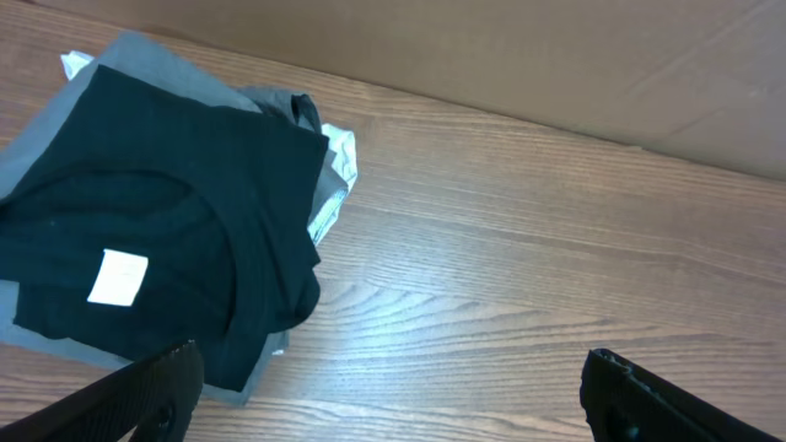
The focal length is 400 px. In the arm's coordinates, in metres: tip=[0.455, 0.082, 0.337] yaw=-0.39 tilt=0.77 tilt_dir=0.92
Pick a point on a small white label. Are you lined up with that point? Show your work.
Small white label: at (124, 265)
Spot straight below the gripper: (310, 341)
Offset right in the picture ≈ -0.135 m
Offset up in the picture ≈ 0.049 m
Picture right, in the arm's axes = (cos(yaw), sin(yaw)) = (cos(-0.39), sin(-0.39)) = (0.925, -0.380)
Picture up, in the arm's axes = (-sin(yaw), cos(yaw)) = (0.380, 0.925)
Move = offset right × picture right + offset up × picture up = -0.135 × (0.925, -0.380) + 0.049 × (0.380, 0.925) = (-0.106, 0.097) m
Target = tip + move = (0.455, 0.082) + (-0.106, 0.097) = (0.349, 0.179) m
Distance to move = √((-0.106)² + 0.097²) = 0.144 m
Lined up (within 0.02 m)? 0.144 ≥ 0.02, so no
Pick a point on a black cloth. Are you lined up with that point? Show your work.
Black cloth: at (170, 179)
Spot straight below the gripper: (310, 341)
Offset right in the picture ≈ -0.117 m
Offset up in the picture ≈ 0.114 m
Picture right, in the arm's axes = (cos(yaw), sin(yaw)) = (cos(-0.39), sin(-0.39)) = (0.925, -0.380)
Picture up, in the arm's axes = (-sin(yaw), cos(yaw)) = (0.380, 0.925)
Move = offset right × picture right + offset up × picture up = -0.117 × (0.925, -0.380) + 0.114 × (0.380, 0.925) = (-0.065, 0.150) m
Target = tip + move = (0.455, 0.082) + (-0.065, 0.150) = (0.390, 0.232) m
Distance to move = √((-0.065)² + 0.150²) = 0.163 m
Lined up (within 0.02 m)? 0.163 ≥ 0.02, so no
